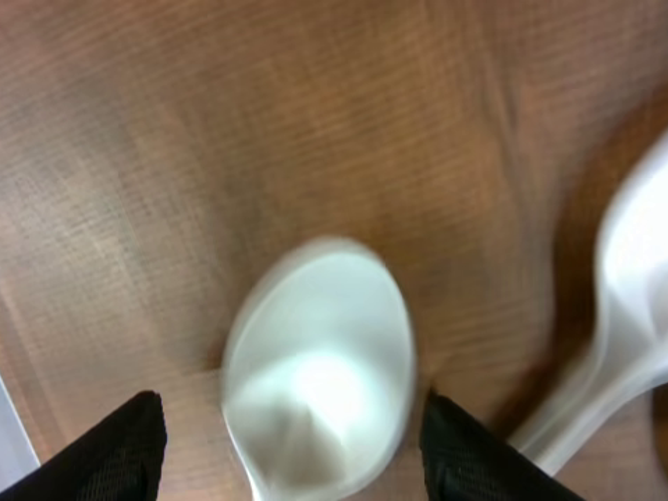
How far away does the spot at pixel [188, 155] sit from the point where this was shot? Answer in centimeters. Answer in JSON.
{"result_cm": 9.2}

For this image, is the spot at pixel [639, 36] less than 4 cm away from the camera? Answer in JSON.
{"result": false}

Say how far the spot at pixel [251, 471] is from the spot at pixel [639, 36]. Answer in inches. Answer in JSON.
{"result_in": 4.5}

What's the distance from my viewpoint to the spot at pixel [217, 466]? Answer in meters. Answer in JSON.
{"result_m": 0.108}

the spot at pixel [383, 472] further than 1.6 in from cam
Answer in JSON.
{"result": true}

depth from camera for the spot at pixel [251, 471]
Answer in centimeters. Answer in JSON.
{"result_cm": 10.4}

